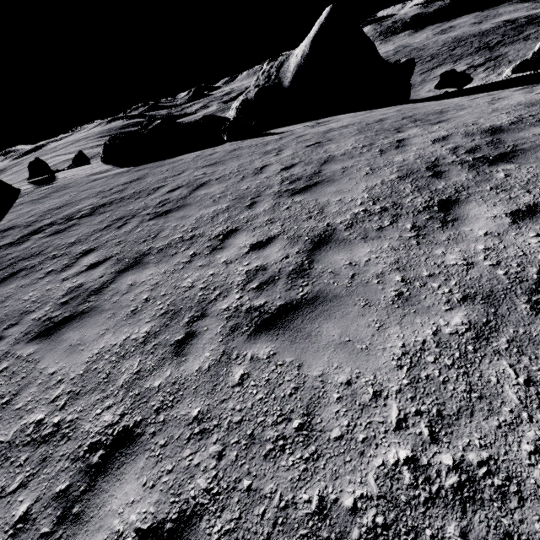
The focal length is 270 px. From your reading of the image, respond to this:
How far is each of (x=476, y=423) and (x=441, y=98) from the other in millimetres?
16484

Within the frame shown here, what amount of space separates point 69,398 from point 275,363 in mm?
2727

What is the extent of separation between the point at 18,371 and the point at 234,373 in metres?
3.60

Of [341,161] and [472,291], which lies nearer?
[472,291]

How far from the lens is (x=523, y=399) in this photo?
2207 millimetres

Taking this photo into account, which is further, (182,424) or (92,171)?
(92,171)

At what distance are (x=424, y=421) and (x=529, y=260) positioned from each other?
8.25 ft

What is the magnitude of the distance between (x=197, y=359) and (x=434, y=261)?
3.41 metres

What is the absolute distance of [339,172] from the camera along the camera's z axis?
6.96 m

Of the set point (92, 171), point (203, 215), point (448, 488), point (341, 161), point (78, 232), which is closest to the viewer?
point (448, 488)

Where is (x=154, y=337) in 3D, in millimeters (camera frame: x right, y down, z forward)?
(-1674, 987, 3924)

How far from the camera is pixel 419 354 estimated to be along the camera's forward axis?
2.72m

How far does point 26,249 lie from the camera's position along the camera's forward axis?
852 cm

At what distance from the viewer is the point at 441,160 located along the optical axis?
6.07 metres

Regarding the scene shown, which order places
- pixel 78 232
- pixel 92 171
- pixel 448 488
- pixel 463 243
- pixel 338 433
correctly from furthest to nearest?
pixel 92 171, pixel 78 232, pixel 463 243, pixel 338 433, pixel 448 488

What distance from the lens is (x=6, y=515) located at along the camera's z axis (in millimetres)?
2568

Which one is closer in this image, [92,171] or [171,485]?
[171,485]

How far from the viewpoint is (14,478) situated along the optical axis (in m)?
2.83

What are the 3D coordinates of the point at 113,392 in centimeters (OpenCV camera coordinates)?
(-195, 153, 336)

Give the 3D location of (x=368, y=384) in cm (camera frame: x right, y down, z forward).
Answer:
(96, 111, 262)

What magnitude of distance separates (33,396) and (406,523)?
14.8 ft

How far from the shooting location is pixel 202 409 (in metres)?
2.87

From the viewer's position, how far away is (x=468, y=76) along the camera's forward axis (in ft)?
49.8
